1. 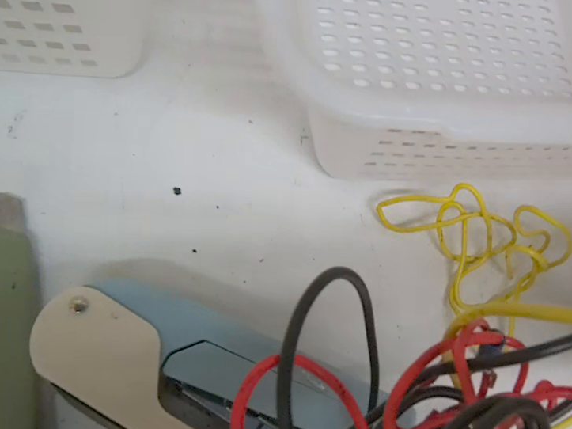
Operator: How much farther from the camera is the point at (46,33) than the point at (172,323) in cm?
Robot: 4.5cm
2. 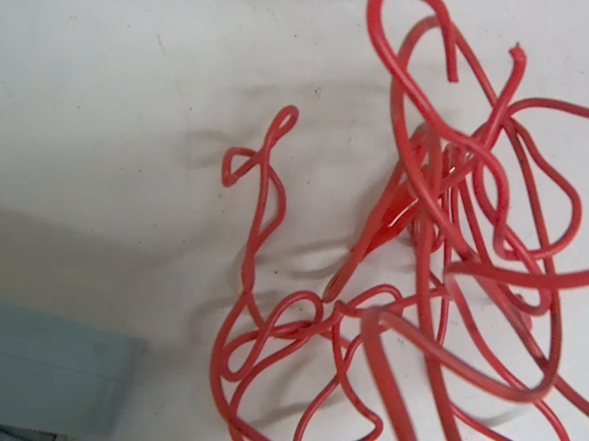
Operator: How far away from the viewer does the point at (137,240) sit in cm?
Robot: 19.5cm
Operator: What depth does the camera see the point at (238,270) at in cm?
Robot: 19.5cm
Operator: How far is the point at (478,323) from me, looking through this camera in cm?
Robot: 19.9cm
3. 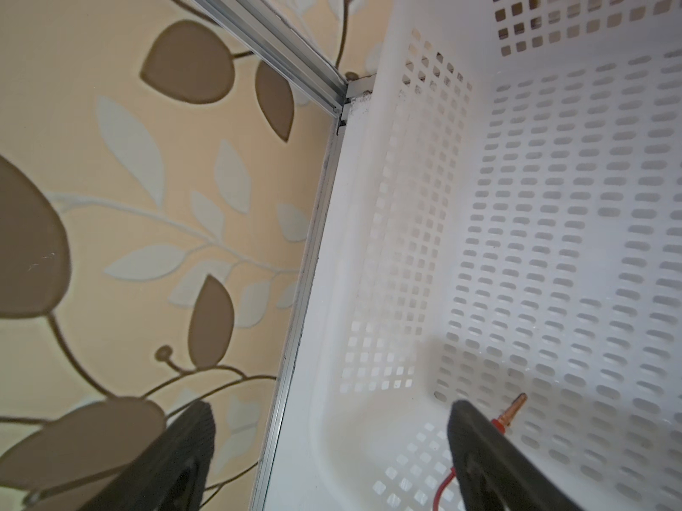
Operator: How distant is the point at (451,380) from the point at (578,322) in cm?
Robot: 9.7cm
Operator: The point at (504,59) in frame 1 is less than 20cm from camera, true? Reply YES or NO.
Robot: NO
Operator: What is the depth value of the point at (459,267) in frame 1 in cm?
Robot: 27.7cm
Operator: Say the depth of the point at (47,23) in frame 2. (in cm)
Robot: 20.5cm
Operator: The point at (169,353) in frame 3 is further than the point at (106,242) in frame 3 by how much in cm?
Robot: 5.7cm
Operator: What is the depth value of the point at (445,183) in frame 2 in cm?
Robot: 17.9cm
